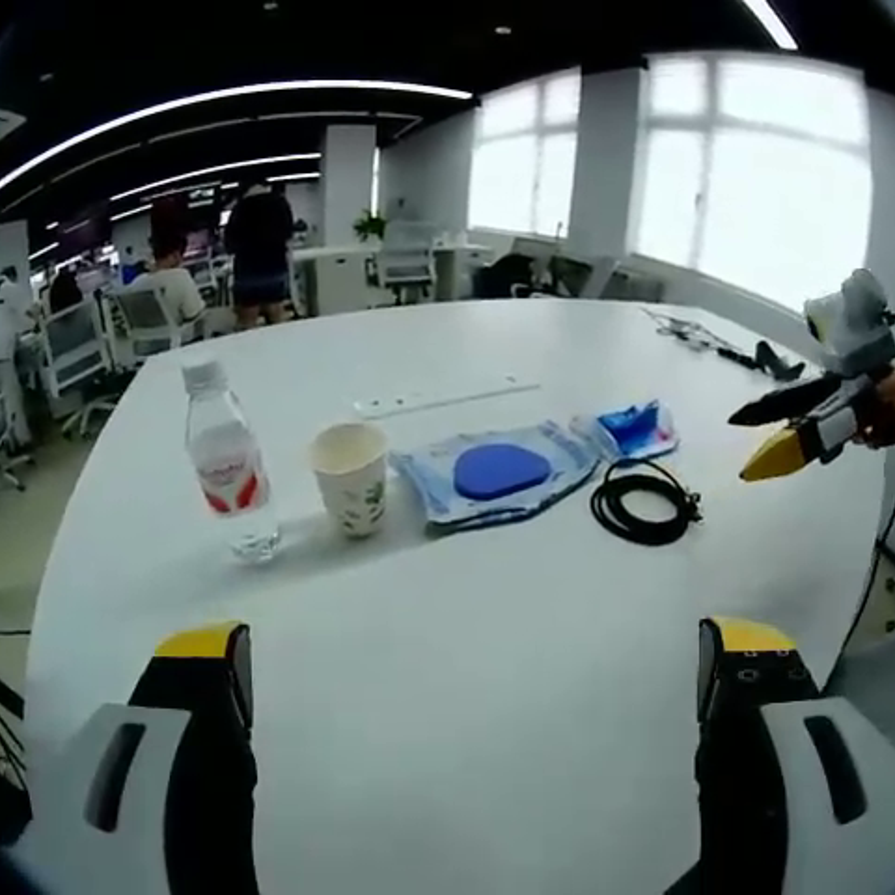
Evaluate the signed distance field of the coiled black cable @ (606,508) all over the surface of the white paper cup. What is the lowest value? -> 19.6 centimetres.
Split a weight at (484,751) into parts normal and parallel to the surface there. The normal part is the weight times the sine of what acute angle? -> 90°.
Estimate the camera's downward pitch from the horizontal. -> 33°.
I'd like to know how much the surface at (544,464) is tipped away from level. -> 7°.
